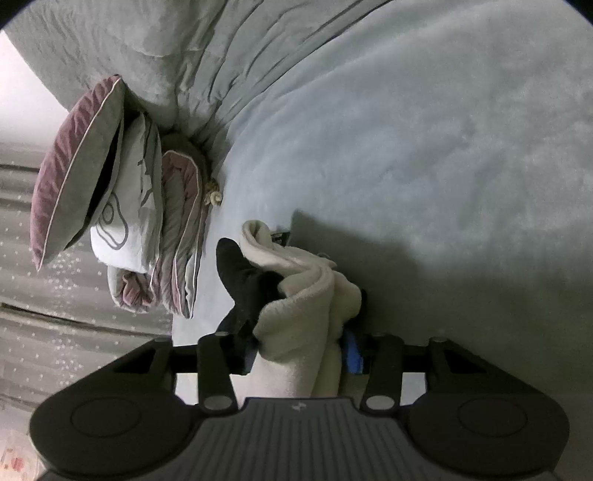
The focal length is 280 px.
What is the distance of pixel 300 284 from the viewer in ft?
0.42

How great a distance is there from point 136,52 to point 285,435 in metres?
0.45

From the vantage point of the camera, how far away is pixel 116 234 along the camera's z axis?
550mm

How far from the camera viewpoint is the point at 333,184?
188 millimetres

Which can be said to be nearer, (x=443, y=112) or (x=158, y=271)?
(x=443, y=112)

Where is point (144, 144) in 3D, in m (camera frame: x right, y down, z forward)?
(-0.351, -0.256, 0.521)

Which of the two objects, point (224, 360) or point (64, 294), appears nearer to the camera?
point (224, 360)

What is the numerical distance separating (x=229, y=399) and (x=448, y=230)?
0.361 ft

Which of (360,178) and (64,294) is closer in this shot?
(360,178)

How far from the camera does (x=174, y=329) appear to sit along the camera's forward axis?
1103 mm

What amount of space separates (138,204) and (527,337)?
0.66 m

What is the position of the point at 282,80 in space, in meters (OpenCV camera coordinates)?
(-0.018, -0.198, 0.265)

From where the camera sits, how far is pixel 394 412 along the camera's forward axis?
0.169 ft

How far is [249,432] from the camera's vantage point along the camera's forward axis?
45 mm

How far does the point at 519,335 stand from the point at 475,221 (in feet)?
0.17

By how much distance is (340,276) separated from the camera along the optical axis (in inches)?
5.26

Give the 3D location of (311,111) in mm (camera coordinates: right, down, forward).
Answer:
(11, -125, 213)

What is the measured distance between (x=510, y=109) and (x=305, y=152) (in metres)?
0.17

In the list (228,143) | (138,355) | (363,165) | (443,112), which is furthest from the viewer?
(228,143)

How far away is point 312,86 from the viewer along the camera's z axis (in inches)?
8.38

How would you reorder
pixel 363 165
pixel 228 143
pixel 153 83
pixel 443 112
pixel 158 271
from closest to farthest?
pixel 443 112
pixel 363 165
pixel 153 83
pixel 228 143
pixel 158 271

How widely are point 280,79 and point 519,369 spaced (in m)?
0.33

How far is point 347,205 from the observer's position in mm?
174
